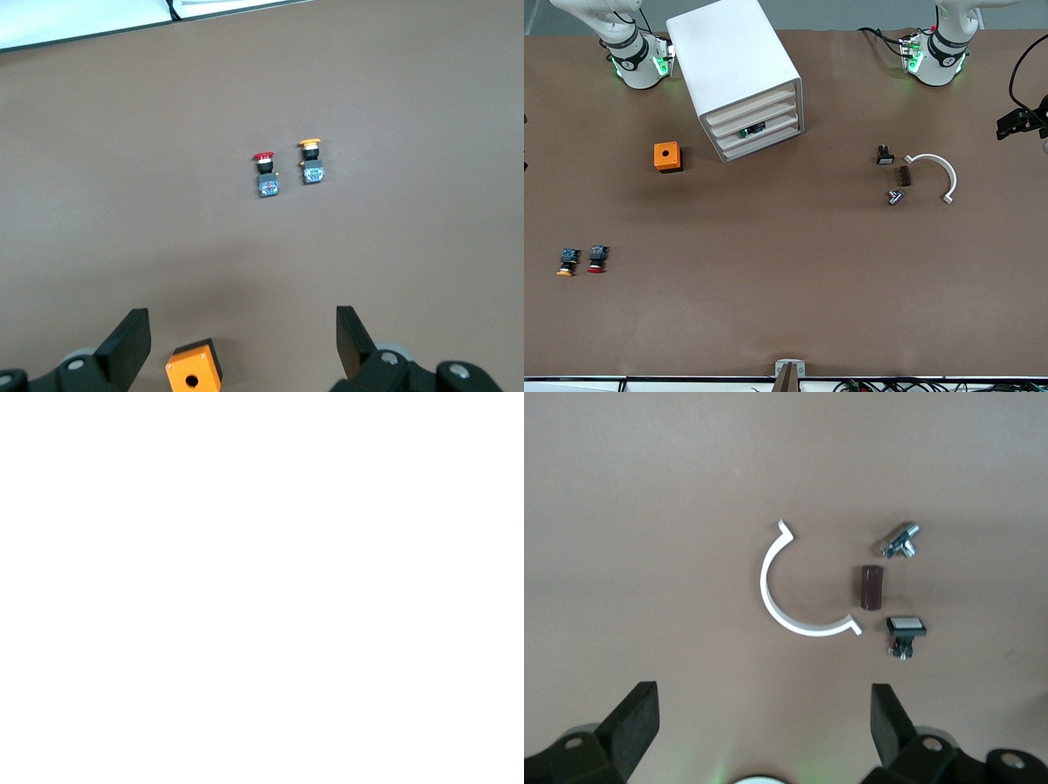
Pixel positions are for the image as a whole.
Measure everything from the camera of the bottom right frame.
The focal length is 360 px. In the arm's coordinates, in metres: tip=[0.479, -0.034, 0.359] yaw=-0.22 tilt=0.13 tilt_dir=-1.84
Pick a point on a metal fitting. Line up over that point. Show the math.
Metal fitting: at (901, 539)
Spot straight below the gripper: (781, 554)
Gap right in the image ≈ 0.165 m
Gap up in the image ≈ 0.022 m
Image right, in the arm's axes = (cos(yaw), sin(yaw)) = (cos(-0.22), sin(-0.22)) = (0.976, -0.218)
Image up, in the arm's axes = (-sin(yaw), cos(yaw)) = (0.218, 0.976)
Move = gap right × image right + gap up × image up = 0.165 × (0.976, -0.218) + 0.022 × (0.218, 0.976) = (0.166, -0.014) m
Goal = tip + move = (0.479, -0.034) + (0.166, -0.014) = (0.645, -0.048) m
Distance to move = √(0.166² + (-0.014)²) = 0.167 m
Lined up already (within 0.02 m)? 0.167 ≥ 0.02, so no
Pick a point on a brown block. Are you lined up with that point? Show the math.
Brown block: at (870, 586)
Spot straight below the gripper: (781, 554)
Gap right in the image ≈ 0.124 m
Gap up in the image ≈ -0.043 m
Image right, in the arm's axes = (cos(yaw), sin(yaw)) = (cos(-0.22), sin(-0.22)) = (0.976, -0.218)
Image up, in the arm's axes = (-sin(yaw), cos(yaw)) = (0.218, 0.976)
Move = gap right × image right + gap up × image up = 0.124 × (0.976, -0.218) + (-0.043) × (0.218, 0.976) = (0.112, -0.069) m
Goal = tip + move = (0.479, -0.034) + (0.112, -0.069) = (0.591, -0.103) m
Distance to move = √(0.112² + (-0.069)²) = 0.132 m
Lined up (within 0.02 m)? 0.132 ≥ 0.02, so no
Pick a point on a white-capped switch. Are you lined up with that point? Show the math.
White-capped switch: at (906, 633)
Spot straight below the gripper: (781, 554)
Gap right in the image ≈ 0.177 m
Gap up in the image ≈ -0.113 m
Image right, in the arm's axes = (cos(yaw), sin(yaw)) = (cos(-0.22), sin(-0.22)) = (0.976, -0.218)
Image up, in the arm's axes = (-sin(yaw), cos(yaw)) = (0.218, 0.976)
Move = gap right × image right + gap up × image up = 0.177 × (0.976, -0.218) + (-0.113) × (0.218, 0.976) = (0.148, -0.149) m
Goal = tip + move = (0.479, -0.034) + (0.148, -0.149) = (0.627, -0.183) m
Distance to move = √(0.148² + (-0.149)²) = 0.210 m
Lined up (within 0.02 m)? 0.210 ≥ 0.02, so no
